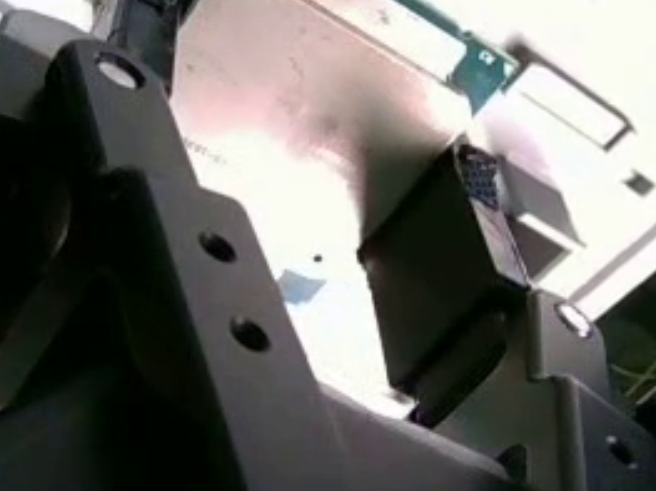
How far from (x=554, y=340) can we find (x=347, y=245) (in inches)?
2.07

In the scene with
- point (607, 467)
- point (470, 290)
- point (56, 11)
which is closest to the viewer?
point (607, 467)

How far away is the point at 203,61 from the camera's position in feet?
0.482

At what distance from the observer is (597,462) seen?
10.2 cm

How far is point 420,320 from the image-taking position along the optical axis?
153 millimetres

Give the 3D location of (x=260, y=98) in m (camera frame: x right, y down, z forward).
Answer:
(-0.010, -0.022, 0.150)

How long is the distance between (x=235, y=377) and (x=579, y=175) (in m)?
0.384

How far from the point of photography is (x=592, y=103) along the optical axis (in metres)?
0.406

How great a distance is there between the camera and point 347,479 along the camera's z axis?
0.251ft

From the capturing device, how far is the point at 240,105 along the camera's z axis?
0.492ft

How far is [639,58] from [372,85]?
0.898 ft

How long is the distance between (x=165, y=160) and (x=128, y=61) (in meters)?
0.022

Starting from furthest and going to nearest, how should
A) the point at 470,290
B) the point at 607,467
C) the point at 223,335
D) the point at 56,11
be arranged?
the point at 56,11
the point at 470,290
the point at 607,467
the point at 223,335

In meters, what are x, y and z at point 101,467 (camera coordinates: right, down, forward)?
(-0.018, 0.017, 0.074)

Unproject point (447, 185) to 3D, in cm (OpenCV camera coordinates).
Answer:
(1.8, -0.9, 15.9)

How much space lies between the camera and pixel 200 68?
0.483 ft

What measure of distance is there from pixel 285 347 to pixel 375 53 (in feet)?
0.250

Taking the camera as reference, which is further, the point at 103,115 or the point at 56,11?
the point at 56,11

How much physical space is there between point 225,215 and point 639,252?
0.409m

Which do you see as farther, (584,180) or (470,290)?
(584,180)

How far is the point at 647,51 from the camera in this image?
396 mm

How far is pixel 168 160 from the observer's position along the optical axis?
0.337 ft
